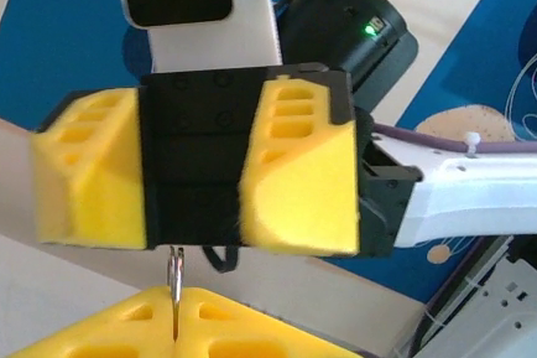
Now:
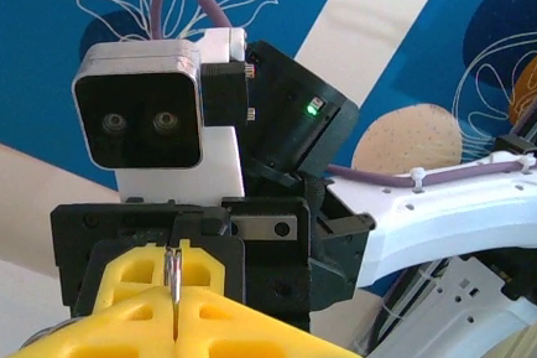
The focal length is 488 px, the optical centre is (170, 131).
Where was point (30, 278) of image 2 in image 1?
[70, 270]
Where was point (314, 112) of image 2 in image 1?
moved
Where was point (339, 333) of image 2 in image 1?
[379, 340]
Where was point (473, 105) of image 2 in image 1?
[528, 107]
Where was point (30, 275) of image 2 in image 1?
[70, 268]
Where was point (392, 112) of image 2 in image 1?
[441, 112]
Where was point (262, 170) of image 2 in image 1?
moved
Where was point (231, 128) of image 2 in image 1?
moved
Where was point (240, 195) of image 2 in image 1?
moved
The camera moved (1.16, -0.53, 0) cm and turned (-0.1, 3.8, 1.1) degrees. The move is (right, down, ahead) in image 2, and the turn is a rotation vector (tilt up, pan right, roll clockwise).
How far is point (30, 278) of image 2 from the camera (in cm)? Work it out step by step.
Match in image 1: (70, 270)
Lens distortion: small
With the camera's turn undone = (70, 270) rotated by (0.1, -3.8, -1.1) degrees = (39, 274)
Shift in x = 39 − 30 = 9 px, too small to triangulate
Depth by eye ≈ 64.9 cm
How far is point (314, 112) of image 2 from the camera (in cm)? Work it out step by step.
Match in image 1: it moved, so can't triangulate
Depth by eye ≈ 24.5 cm
